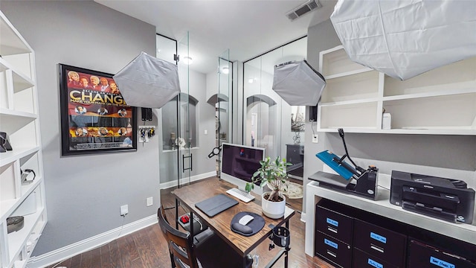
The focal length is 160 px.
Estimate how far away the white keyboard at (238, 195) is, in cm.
163.5
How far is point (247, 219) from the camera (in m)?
1.202
